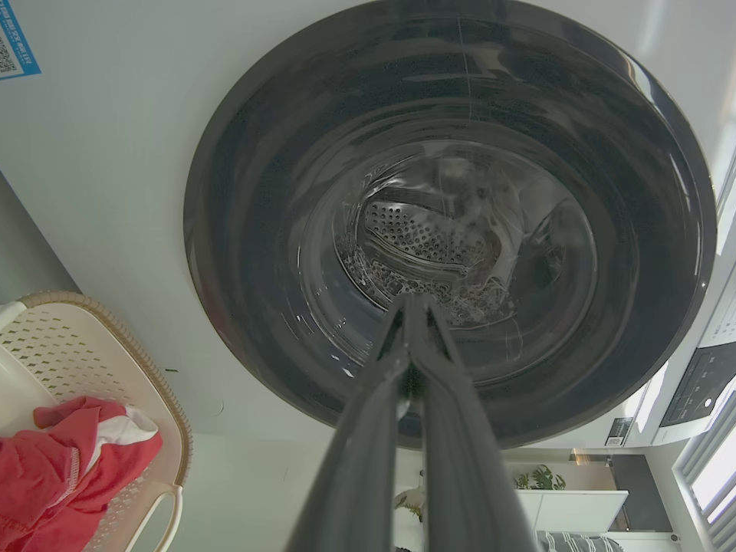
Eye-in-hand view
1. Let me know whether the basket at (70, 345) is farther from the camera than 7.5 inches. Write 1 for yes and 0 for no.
1
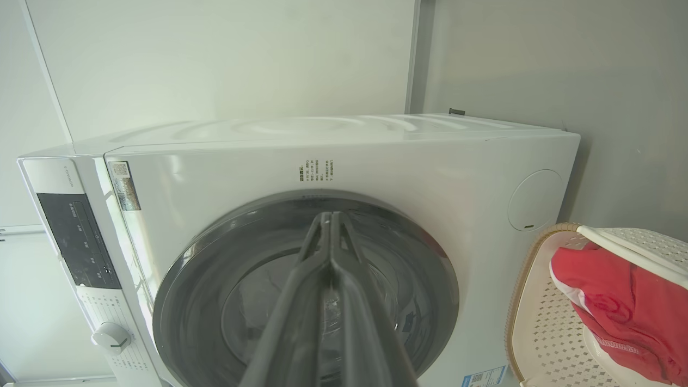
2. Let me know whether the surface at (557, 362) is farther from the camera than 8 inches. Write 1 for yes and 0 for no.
1
